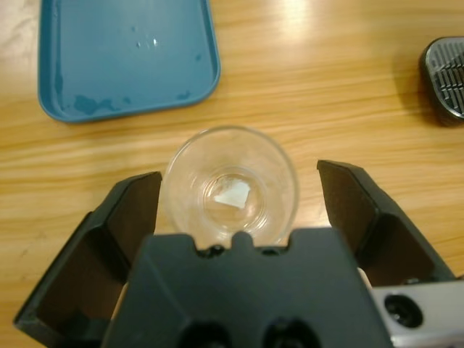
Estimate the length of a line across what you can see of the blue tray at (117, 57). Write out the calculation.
True span ≈ 17.4 cm
Edge pixels: (39, 61), (219, 61)
Span in the image = 219 − 39 = 180 px
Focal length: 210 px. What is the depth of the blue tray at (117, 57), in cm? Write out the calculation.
Depth = focal length × true span / span in the image = 210 × 17.4 / 180 = 20.3 cm
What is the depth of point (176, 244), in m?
0.057
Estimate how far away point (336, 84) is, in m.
0.210
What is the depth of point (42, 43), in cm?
20.3
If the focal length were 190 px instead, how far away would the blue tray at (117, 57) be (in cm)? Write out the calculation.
Depth = focal length × true span / span in the image = 190 × 17.4 / 180 = 18.4 cm
